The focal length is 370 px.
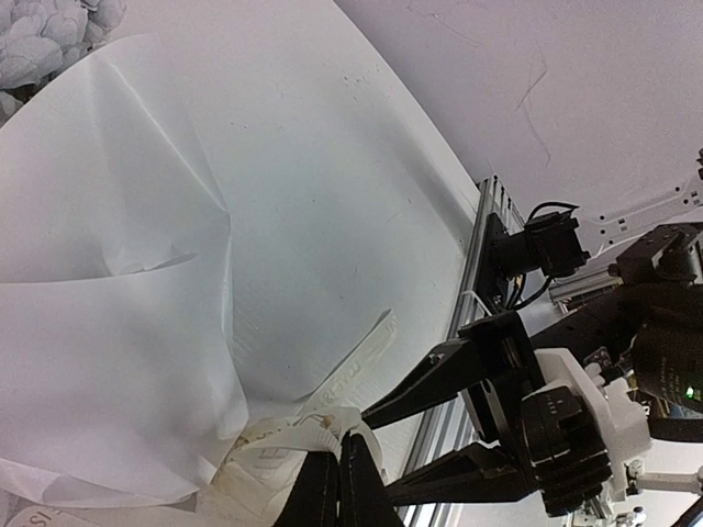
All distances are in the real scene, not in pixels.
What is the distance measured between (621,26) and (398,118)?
400 mm

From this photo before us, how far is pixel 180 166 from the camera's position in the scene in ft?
0.516

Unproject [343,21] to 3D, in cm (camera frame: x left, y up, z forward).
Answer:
(-0.2, 36.8, 50.7)

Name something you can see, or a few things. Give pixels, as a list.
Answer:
- paper (110,275)

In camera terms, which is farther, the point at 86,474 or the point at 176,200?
the point at 176,200

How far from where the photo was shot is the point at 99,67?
0.114m

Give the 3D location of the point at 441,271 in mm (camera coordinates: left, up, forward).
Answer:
(-122, -18, 449)

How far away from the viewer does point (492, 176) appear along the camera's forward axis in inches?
25.53

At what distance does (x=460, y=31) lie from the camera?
0.506m

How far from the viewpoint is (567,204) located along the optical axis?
558 mm

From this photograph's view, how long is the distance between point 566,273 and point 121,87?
51.4cm

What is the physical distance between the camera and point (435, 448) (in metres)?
0.328

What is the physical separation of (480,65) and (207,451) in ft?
2.055

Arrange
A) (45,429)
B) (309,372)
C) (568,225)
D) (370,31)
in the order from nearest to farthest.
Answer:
(45,429)
(309,372)
(568,225)
(370,31)

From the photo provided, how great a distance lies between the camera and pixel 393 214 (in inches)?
16.32

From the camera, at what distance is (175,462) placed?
12.5 cm

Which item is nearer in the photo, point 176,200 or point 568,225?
point 176,200

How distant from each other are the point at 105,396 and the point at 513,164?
0.680 m
